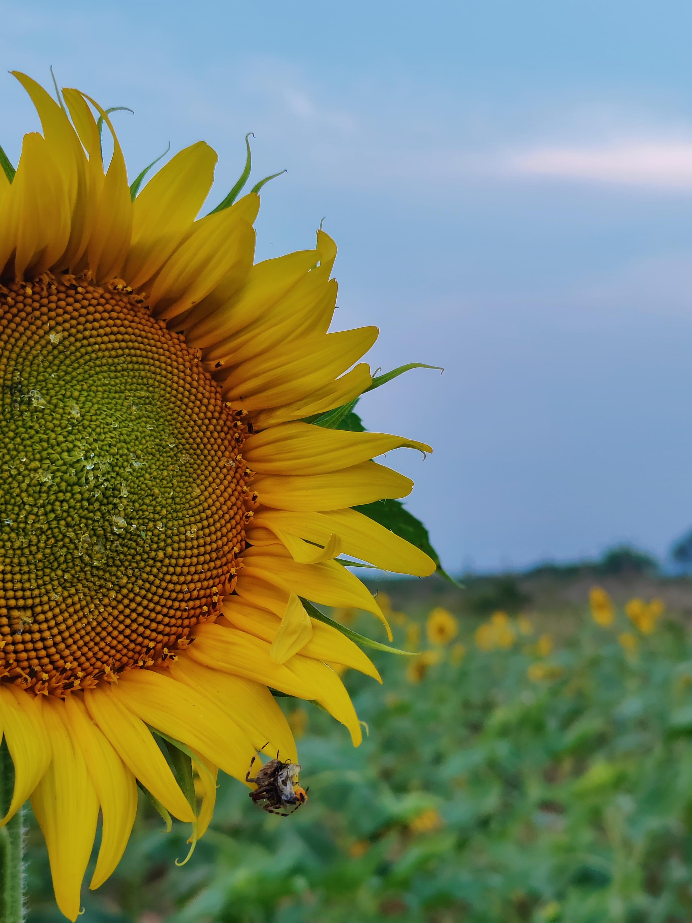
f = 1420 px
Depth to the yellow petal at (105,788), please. ~418 millimetres
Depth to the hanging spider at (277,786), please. ~428 millimetres
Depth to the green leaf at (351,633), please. ~454 millimetres
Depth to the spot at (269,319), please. ~455 millimetres
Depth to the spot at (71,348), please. ~449 millimetres
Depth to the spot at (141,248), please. ~443 millimetres
